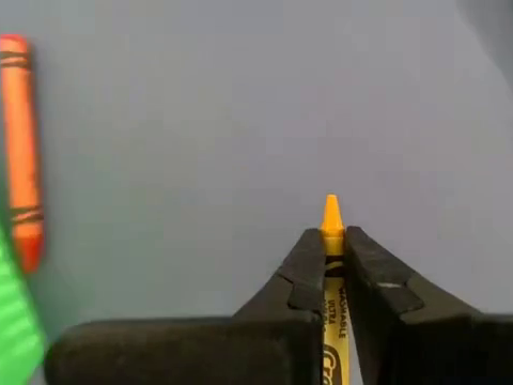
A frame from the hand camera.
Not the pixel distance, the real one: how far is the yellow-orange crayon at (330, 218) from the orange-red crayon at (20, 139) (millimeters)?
127 mm.
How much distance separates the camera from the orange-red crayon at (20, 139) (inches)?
5.4 in.
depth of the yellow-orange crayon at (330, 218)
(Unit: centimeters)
10.3 cm.
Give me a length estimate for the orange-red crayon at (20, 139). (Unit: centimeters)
9.4 cm.
